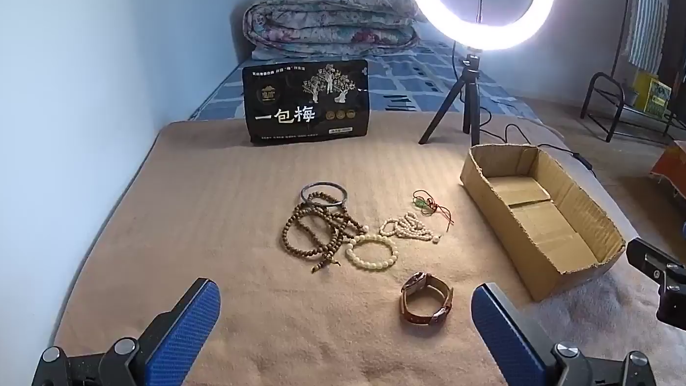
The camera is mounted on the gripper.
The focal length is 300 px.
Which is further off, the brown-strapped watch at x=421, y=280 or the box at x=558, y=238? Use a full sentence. In this photo, of the brown-strapped watch at x=421, y=280 and the box at x=558, y=238, the more distant one is the box.
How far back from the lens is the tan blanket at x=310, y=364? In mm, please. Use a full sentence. Relative to the camera, the tan blanket at x=310, y=364 sits at a depth of 266 mm.
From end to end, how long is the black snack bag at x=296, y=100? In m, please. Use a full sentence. Measured along its longest side, the black snack bag at x=296, y=100 is about 0.236 m.
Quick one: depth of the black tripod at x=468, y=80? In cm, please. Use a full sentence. The camera is separated from the black tripod at x=468, y=80 by 48.6 cm.
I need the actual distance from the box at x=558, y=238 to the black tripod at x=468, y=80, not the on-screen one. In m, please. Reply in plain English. Straight-line distance, the box at x=558, y=238 to the black tripod at x=468, y=80: 0.312 m.
